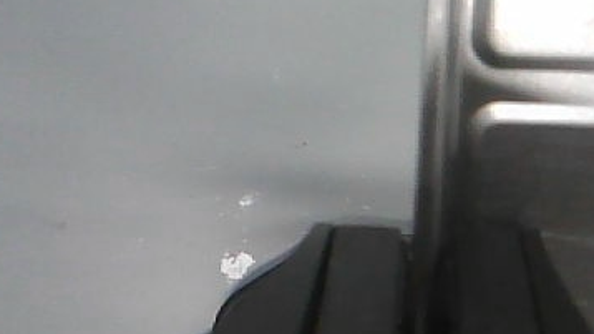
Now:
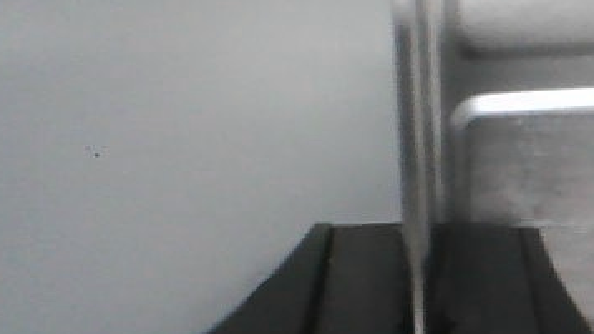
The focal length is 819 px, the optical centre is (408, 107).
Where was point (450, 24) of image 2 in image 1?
[478, 28]
